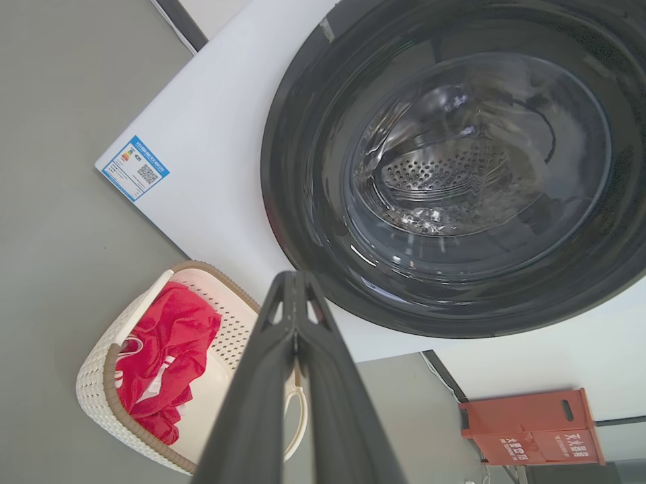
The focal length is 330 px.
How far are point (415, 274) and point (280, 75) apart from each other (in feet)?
1.147

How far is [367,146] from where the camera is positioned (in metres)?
0.431

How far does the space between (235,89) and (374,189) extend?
0.762 feet

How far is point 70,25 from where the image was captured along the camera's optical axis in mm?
574

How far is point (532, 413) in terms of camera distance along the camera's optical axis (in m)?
1.645

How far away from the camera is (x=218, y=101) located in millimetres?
398

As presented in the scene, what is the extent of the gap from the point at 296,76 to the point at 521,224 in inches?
14.57

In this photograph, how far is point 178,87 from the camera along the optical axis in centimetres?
39.5

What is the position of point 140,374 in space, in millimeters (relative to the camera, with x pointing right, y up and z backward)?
(-236, -172, -410)

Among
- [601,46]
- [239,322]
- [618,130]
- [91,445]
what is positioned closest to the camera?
[601,46]

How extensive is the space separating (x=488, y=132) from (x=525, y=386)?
5.525ft

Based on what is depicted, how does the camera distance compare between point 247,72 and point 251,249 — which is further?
point 251,249

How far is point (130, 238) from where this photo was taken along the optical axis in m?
0.545

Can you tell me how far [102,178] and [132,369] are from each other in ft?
1.100

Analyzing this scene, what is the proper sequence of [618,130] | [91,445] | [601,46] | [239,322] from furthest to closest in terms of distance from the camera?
[239,322]
[91,445]
[618,130]
[601,46]

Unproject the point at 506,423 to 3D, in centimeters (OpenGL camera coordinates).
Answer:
(89.0, -88.4, -165.8)

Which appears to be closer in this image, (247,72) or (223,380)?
(247,72)

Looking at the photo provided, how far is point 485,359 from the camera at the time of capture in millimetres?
1540

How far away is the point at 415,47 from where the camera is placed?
0.325 m

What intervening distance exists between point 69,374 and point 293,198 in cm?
37.9

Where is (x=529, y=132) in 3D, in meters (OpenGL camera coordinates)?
(0.251, 0.135, -0.410)

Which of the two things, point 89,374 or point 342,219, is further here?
point 342,219

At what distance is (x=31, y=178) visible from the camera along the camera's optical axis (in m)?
0.442
